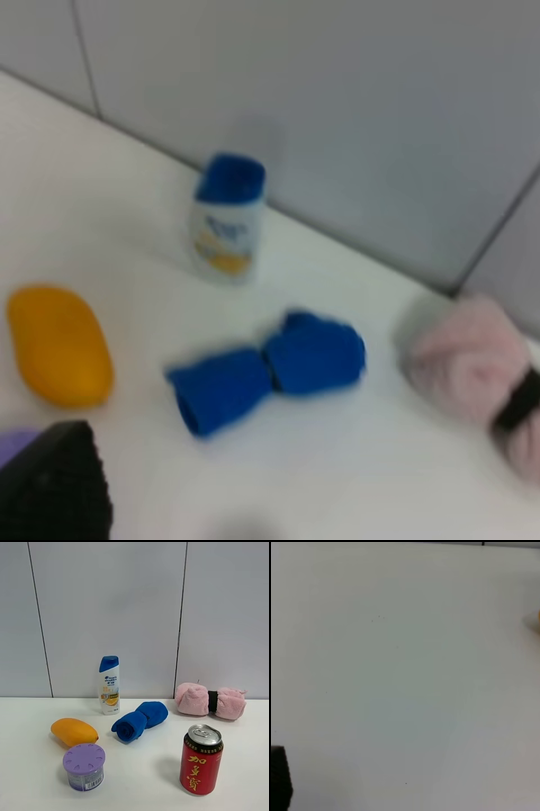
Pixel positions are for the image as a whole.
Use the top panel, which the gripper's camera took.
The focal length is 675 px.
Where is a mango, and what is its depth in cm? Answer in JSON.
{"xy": [58, 343], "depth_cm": 47.9}
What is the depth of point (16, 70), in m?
0.679
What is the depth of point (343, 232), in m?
0.661
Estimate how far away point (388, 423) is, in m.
0.564
